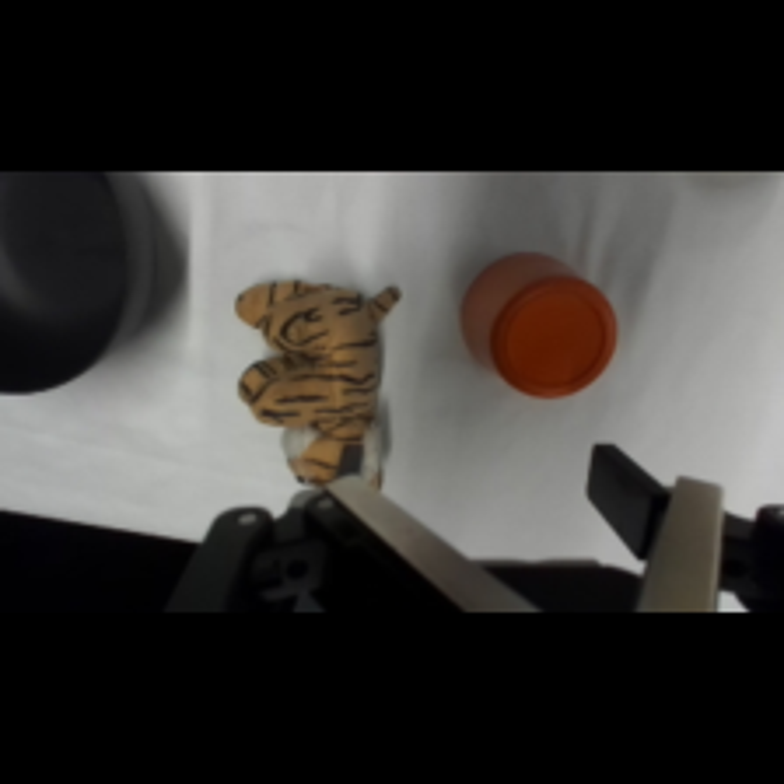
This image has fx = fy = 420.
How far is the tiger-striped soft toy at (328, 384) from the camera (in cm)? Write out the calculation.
Physical span ≈ 8.0 cm
Endpoints: (244, 378), (377, 388)
Span in the image = √((377 − 244)² + (388 − 378)²) = 133 px
Distance from the camera = focal length × physical span / span in the image = 420 × 8.0 / 133 = 25.3 cm
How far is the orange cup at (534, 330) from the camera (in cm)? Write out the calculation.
Physical span ≈ 5.3 cm
Endpoints: (501, 374), (576, 277)
Span in the image = √((576 − 501)² + (374 − 277)²) = 123 px
Distance from the camera = focal length × physical span / span in the image = 420 × 5.3 / 123 = 18.1 cm
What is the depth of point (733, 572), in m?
0.101
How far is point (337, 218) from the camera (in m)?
0.265
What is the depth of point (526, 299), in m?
0.190
